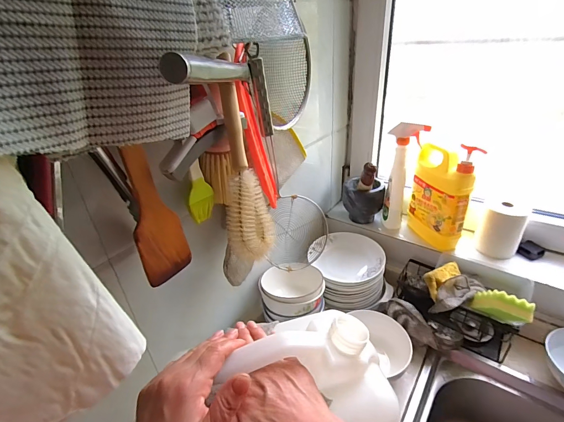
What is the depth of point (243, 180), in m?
0.381
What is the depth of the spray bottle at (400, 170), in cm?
74.9
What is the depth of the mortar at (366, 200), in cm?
82.8
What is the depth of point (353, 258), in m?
0.738
